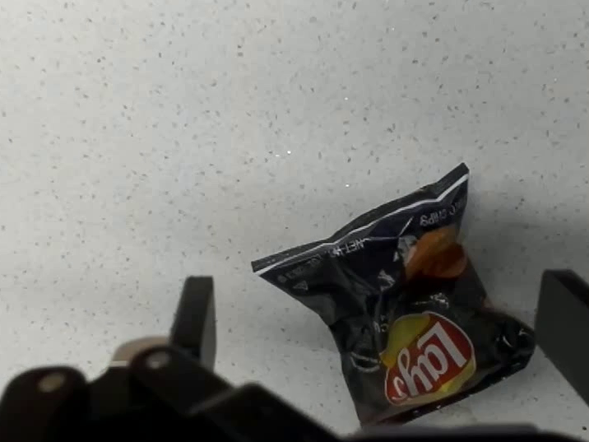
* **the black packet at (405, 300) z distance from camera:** 34.3 cm
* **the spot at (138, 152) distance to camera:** 37.5 cm
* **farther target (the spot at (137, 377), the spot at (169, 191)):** the spot at (169, 191)
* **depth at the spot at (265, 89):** 35.8 cm
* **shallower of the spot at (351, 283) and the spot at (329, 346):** the spot at (351, 283)
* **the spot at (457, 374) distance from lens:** 34.6 cm
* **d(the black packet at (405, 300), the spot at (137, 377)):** 25.4 cm
